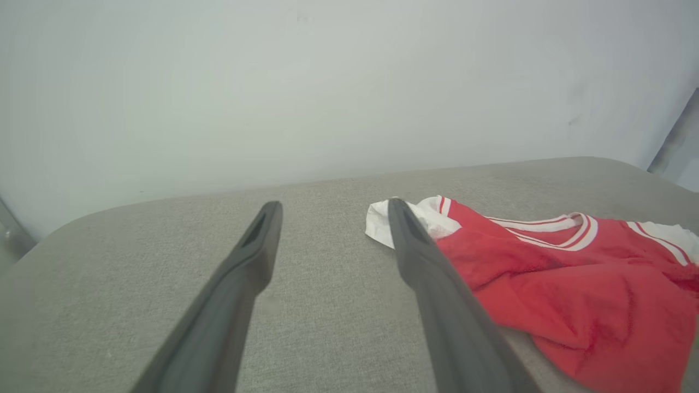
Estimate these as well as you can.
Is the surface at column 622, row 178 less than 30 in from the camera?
yes
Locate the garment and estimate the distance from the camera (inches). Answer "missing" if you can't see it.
column 573, row 283, 8.0 in
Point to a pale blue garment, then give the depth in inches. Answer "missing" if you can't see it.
missing
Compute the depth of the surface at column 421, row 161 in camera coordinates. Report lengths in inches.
27.2
